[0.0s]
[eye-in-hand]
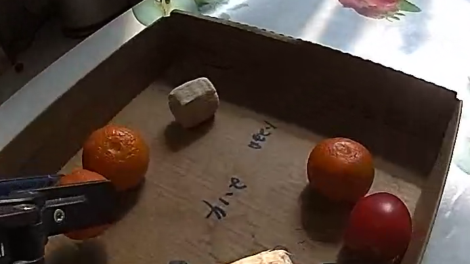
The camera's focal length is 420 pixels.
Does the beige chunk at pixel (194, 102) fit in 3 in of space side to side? Yes.
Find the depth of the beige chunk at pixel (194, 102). Depth: 9.2 in.
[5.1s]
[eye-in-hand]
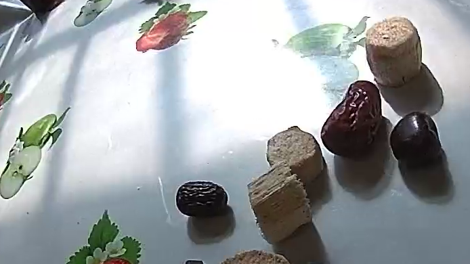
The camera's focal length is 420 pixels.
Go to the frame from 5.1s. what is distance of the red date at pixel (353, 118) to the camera It's about 7.8 in away.
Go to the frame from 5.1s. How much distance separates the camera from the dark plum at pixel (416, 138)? It's 7.2 in away.
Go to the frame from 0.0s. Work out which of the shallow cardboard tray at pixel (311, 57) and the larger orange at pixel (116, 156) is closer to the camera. The larger orange is closer.
